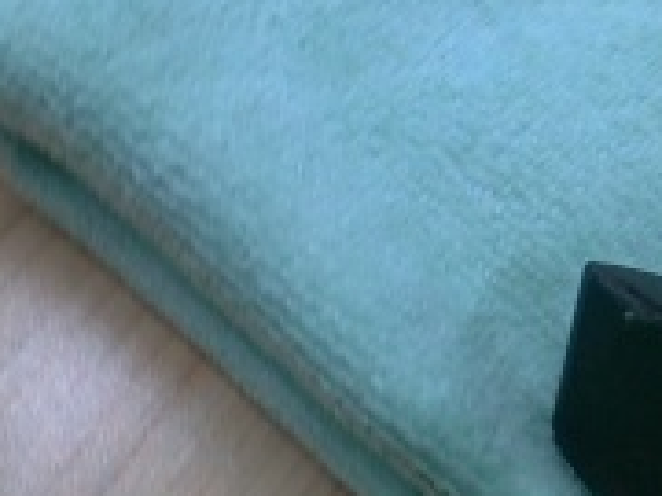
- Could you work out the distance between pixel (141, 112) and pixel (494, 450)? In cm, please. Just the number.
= 5.8
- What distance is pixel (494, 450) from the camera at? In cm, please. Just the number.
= 9.5
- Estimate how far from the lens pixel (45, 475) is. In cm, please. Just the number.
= 10.3
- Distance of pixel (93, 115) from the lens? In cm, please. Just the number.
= 9.5
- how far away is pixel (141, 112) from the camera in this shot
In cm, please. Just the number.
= 9.6
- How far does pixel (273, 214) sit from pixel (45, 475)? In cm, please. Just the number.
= 4.8
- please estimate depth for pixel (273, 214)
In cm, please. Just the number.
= 9.8
